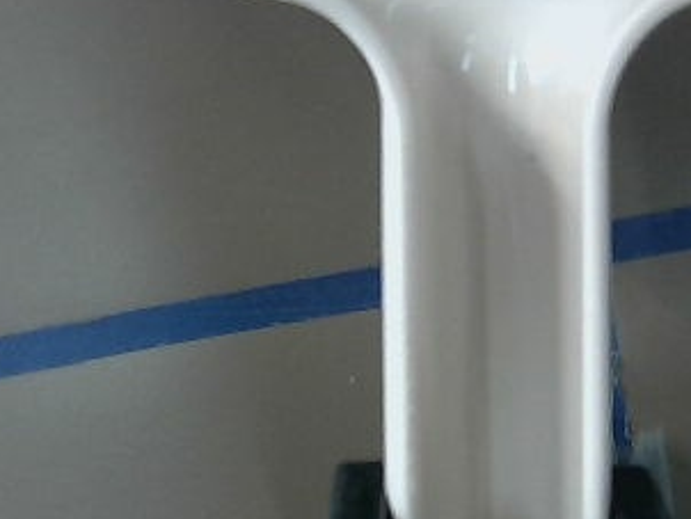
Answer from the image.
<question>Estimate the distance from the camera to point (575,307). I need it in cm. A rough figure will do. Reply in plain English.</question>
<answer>The scene depth at point (575,307) is 15 centimetres.</answer>
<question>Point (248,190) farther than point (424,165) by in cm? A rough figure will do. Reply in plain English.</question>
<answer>The range offset of point (248,190) beyond point (424,165) is 8 centimetres.</answer>
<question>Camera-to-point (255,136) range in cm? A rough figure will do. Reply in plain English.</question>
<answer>The range from the camera to point (255,136) is 23 centimetres.</answer>
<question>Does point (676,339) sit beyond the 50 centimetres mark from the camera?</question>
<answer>No</answer>
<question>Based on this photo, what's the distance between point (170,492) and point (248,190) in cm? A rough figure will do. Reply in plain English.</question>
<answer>Point (170,492) and point (248,190) sit about 7 centimetres from each other.</answer>
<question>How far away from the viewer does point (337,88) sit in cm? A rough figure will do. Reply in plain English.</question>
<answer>Point (337,88) appears at a camera distance of 22 centimetres.</answer>
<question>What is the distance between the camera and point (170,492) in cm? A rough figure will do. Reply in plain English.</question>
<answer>The z-distance from the camera to point (170,492) is 25 centimetres.</answer>
